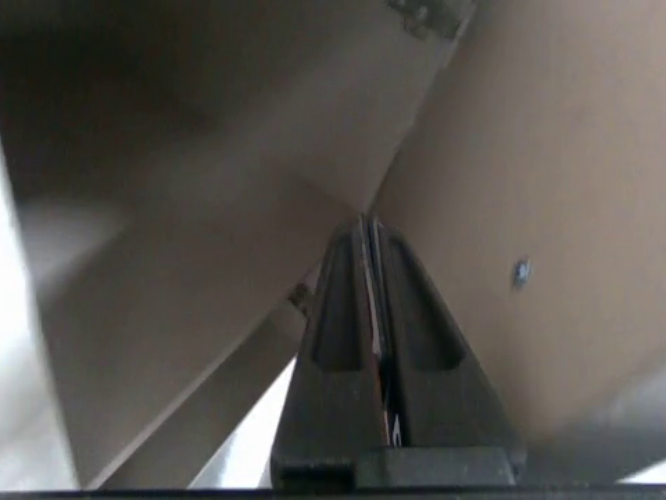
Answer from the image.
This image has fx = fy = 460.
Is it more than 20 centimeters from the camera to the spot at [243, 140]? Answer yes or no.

yes

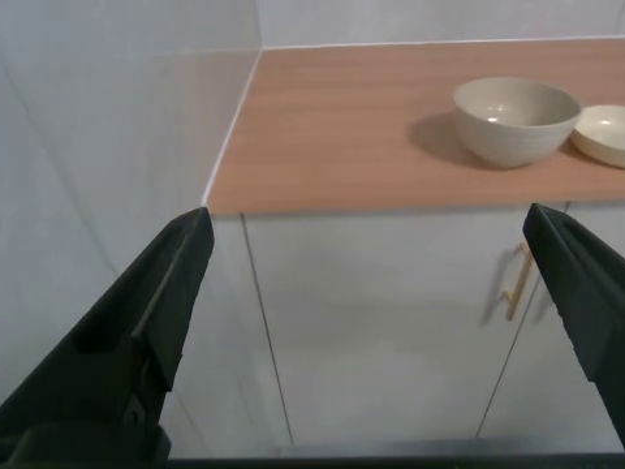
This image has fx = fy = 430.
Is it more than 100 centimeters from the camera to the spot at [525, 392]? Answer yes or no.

no

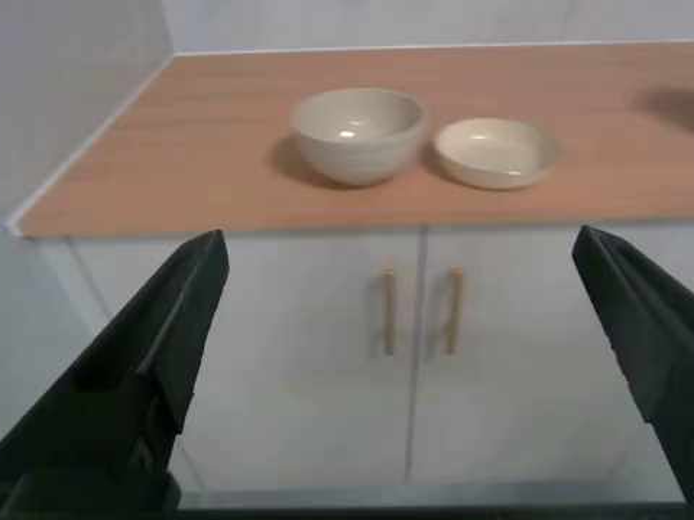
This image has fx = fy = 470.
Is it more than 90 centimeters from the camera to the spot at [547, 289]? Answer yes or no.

no

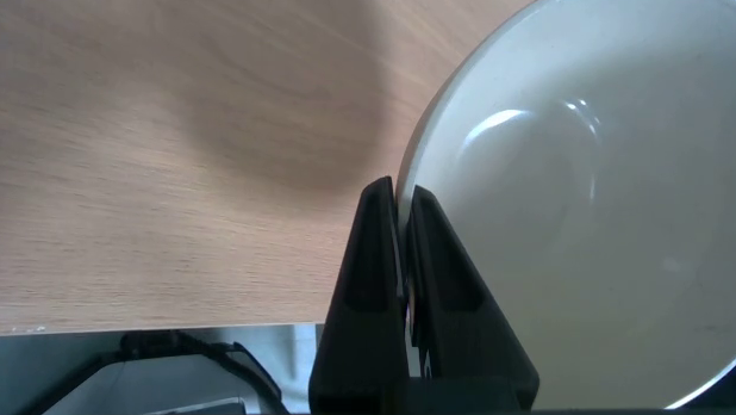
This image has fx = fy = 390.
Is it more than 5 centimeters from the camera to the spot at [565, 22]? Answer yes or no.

yes

